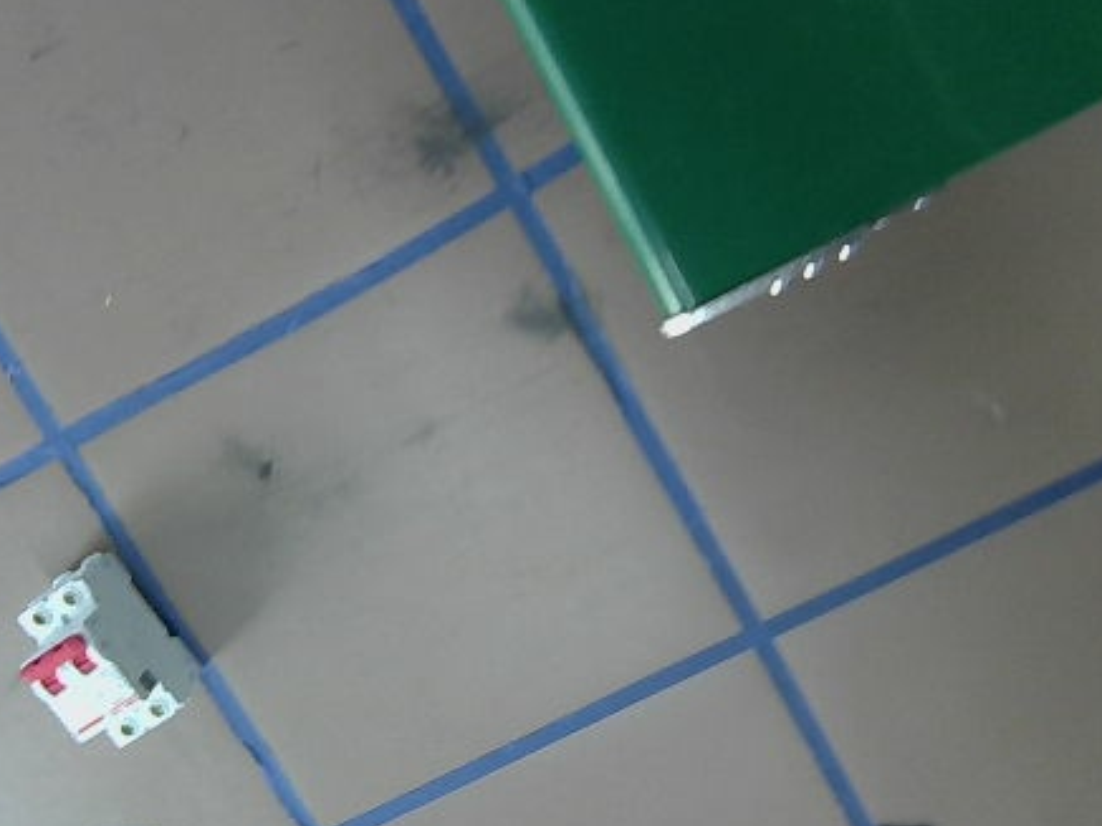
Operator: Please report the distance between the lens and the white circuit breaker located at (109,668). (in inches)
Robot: Somewhere near 20.2 in.
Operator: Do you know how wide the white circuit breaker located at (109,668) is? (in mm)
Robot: I'd put it at 65 mm.
